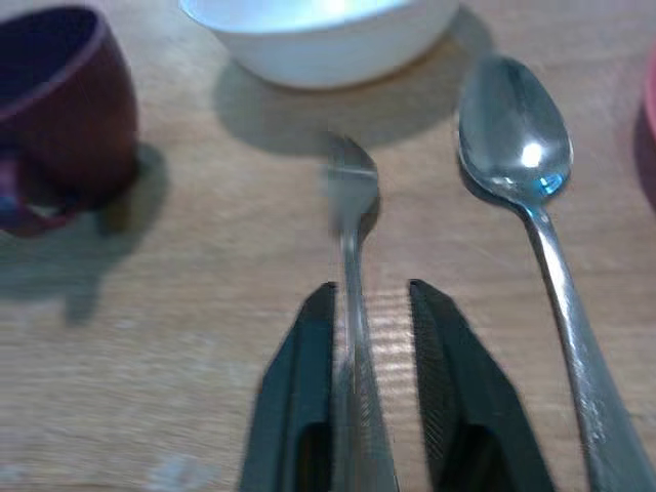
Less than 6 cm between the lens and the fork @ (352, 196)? No.
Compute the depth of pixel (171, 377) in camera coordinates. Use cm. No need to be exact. 13 cm.
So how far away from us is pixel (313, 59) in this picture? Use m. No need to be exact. 0.17 m.
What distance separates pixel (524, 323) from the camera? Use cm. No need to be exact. 12 cm.
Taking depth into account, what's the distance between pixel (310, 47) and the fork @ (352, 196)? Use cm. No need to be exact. 6 cm.
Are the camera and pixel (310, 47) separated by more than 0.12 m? Yes.
